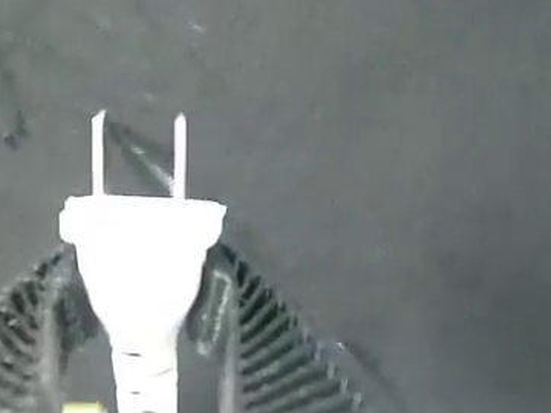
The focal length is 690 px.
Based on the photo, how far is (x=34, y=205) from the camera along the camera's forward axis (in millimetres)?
302

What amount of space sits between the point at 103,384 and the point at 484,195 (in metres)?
0.182

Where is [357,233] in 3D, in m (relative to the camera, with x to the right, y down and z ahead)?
(0.035, 0.011, 0.309)

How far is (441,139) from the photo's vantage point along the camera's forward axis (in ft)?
1.038

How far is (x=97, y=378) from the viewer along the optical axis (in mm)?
294

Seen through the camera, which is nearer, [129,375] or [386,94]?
[129,375]

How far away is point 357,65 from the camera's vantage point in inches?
12.58

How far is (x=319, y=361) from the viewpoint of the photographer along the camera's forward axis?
0.324 ft

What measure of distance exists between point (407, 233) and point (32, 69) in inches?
7.27

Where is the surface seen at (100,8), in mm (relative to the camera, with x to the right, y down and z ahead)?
(-82, -94, 317)

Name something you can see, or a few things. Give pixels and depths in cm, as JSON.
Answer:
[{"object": "white two-prong plug", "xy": [143, 247], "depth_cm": 11.0}]

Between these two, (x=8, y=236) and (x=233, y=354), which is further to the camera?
(x=8, y=236)

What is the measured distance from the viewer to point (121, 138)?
0.309 metres

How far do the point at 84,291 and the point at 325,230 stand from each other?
20.2cm

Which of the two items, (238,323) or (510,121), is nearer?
(238,323)

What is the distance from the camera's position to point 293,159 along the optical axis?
0.312 metres

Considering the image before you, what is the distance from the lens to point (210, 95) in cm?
31.4

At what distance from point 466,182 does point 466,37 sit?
67mm
